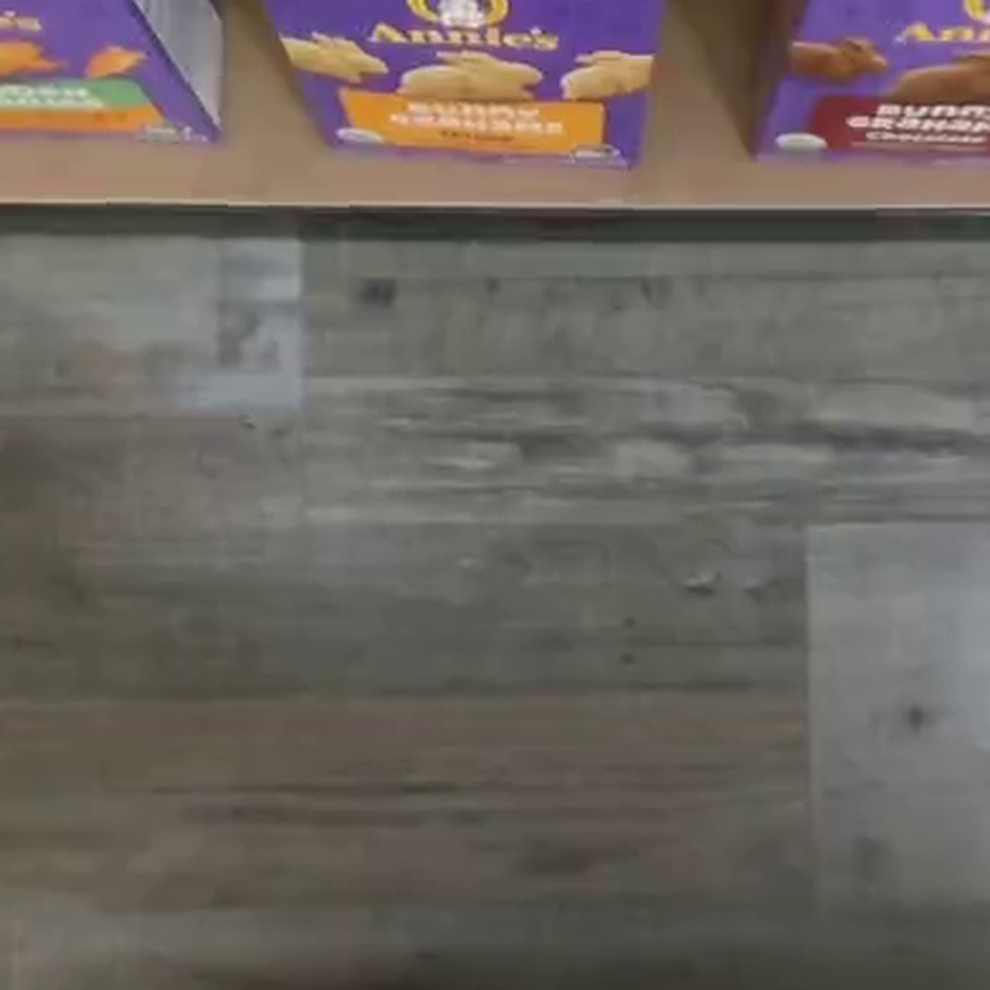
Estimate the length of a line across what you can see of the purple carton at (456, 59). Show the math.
Actual size ~ 13.4 cm
Endpoints: (292, 59), (651, 59)
Size in the image = 651 - 292 = 359 px
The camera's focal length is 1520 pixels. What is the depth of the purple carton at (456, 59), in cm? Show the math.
Depth = focal length * actual size / size in the image = 1520 * 13.4 / 359 = 56.7 cm
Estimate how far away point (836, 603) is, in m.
0.745
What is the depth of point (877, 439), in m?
0.750
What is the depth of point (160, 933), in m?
0.733
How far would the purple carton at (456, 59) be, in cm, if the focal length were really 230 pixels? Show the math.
Depth = focal length * actual size / size in the image = 230 * 13.4 / 359 = 8.6 cm
